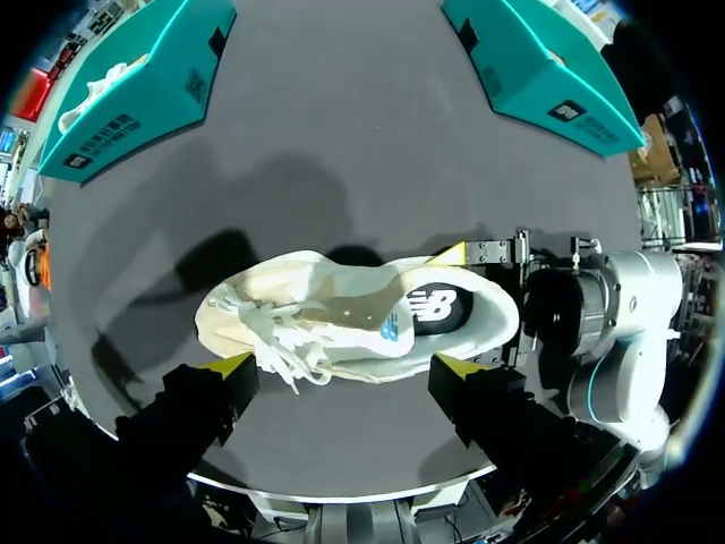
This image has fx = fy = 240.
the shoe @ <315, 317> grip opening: 8.7 cm.
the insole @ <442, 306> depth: 21.3 cm.
